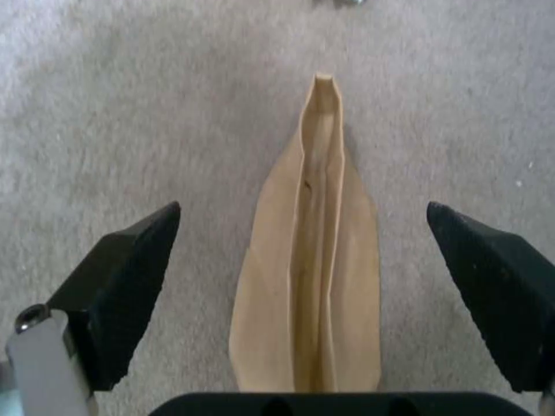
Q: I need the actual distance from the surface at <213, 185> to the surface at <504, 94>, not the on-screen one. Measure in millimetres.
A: 269 millimetres
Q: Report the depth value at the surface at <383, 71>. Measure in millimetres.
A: 267 millimetres
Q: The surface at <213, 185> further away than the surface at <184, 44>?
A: Nope
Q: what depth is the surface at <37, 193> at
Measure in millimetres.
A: 241 millimetres
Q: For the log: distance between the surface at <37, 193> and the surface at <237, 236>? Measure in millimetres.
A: 178 millimetres
